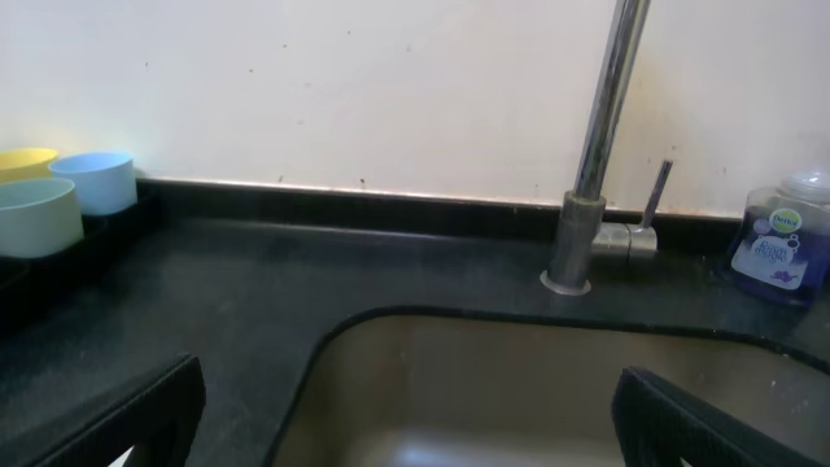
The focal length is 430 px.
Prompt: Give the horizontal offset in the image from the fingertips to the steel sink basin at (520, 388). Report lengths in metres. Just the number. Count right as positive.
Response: 0.089

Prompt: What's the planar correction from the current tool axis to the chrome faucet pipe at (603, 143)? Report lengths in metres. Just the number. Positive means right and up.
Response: [0.154, -0.025]

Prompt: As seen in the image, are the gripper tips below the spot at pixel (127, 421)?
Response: no

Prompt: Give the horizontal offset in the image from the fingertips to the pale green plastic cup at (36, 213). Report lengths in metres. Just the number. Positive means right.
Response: -0.335

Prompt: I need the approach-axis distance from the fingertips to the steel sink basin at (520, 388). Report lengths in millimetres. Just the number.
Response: 188

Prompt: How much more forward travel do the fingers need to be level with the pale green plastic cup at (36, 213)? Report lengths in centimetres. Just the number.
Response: 25.7

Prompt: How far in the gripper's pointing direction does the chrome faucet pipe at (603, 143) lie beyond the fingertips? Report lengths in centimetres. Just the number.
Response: 28.0

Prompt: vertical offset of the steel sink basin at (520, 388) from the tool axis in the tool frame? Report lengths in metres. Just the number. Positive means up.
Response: -0.214

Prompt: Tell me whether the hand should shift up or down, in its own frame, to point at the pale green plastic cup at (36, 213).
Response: down

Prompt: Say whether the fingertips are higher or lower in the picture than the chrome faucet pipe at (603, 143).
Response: lower

